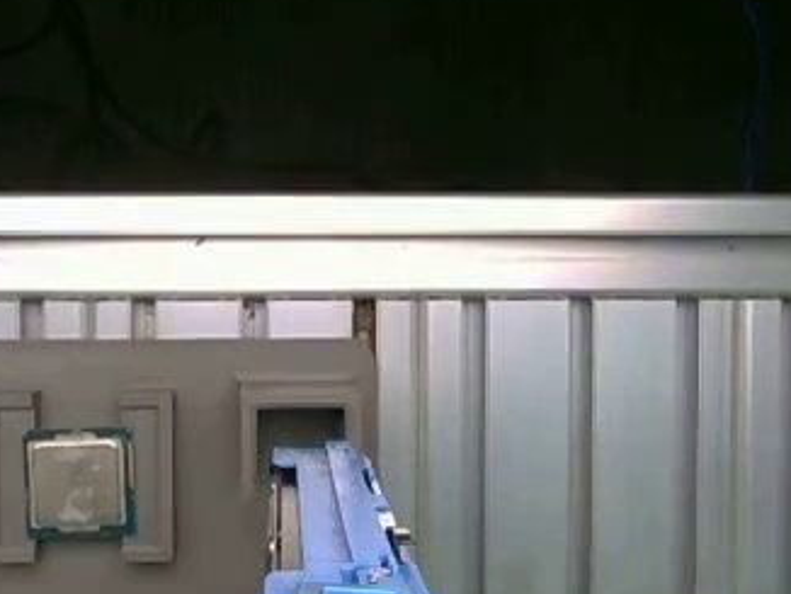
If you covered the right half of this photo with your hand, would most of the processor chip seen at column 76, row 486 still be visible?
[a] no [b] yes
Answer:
b
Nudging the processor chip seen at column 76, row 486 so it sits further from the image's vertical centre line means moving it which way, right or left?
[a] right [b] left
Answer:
b
